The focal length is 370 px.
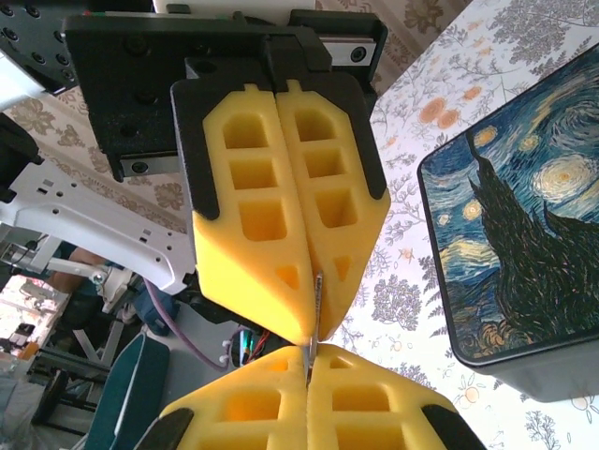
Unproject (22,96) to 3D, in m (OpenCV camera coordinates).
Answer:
(-0.164, -0.075, 0.212)

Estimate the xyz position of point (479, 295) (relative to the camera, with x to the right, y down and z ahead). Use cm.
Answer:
(10.2, 4.1, 20.9)

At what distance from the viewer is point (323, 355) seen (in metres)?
0.083

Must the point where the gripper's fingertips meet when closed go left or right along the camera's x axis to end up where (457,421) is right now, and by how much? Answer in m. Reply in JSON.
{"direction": "right", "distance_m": 0.024}

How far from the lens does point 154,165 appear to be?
0.140 m

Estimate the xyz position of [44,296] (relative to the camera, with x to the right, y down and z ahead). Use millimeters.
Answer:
(-2584, 721, 3621)

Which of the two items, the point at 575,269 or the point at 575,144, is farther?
the point at 575,144

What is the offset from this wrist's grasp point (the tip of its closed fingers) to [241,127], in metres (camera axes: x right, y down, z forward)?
(-0.017, -0.060, 0.001)

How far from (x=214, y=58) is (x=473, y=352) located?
0.619 ft

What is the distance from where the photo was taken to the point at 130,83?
0.105m

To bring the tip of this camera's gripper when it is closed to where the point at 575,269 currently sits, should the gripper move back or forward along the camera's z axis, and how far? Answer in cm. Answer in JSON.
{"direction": "forward", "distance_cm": 8.4}

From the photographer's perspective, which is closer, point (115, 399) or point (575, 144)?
point (575, 144)

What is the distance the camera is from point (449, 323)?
214 millimetres

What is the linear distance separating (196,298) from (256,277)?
37.7 cm

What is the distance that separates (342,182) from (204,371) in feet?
1.949

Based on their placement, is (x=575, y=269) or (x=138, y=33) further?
(x=575, y=269)

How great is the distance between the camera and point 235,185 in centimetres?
9.1

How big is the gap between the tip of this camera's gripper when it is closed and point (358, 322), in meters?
0.314

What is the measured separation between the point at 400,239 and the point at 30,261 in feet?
2.735

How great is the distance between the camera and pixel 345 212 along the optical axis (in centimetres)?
9.8

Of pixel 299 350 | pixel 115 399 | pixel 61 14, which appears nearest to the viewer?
pixel 299 350

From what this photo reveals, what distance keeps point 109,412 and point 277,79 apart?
33.27 inches

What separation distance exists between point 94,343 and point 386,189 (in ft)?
13.338

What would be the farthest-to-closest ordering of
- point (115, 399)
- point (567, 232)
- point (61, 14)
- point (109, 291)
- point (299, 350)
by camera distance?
point (109, 291)
point (115, 399)
point (567, 232)
point (61, 14)
point (299, 350)

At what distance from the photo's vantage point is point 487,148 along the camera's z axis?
10.20 inches

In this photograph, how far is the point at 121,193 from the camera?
2.401 feet

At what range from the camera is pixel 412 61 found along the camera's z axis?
0.654 meters
